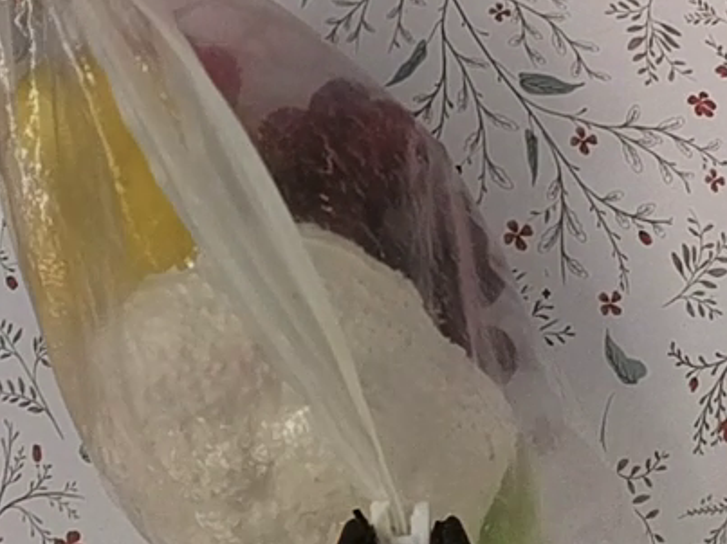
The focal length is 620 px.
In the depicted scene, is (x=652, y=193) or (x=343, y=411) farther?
(x=652, y=193)

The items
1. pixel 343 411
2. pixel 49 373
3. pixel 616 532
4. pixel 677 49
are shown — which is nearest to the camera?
pixel 343 411

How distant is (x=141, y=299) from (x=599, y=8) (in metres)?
0.31

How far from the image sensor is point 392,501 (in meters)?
0.09

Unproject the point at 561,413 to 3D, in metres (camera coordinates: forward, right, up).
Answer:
(0.257, 0.087, -0.064)

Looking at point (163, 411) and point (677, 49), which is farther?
point (677, 49)

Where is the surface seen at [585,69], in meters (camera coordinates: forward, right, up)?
(0.300, 0.118, 0.107)

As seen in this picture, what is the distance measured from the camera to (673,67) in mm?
299

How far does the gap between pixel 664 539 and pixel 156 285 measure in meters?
0.26

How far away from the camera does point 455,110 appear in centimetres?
29.6

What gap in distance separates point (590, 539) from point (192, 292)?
0.725ft

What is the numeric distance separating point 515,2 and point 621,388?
213mm

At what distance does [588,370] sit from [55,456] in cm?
25.4

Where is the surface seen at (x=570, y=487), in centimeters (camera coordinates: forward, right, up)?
(24.5, 8.8, -9.4)

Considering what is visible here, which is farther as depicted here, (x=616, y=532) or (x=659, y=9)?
(x=659, y=9)

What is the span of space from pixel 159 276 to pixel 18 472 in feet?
0.77

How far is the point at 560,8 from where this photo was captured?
0.31 m

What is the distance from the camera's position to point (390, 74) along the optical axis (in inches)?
11.91

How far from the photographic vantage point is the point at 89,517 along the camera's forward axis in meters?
0.26

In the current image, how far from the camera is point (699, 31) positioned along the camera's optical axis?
0.30 meters

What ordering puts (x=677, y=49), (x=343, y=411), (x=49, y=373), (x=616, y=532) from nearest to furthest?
1. (x=343, y=411)
2. (x=616, y=532)
3. (x=49, y=373)
4. (x=677, y=49)

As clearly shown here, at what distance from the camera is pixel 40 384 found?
0.27m

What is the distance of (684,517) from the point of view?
0.802 feet
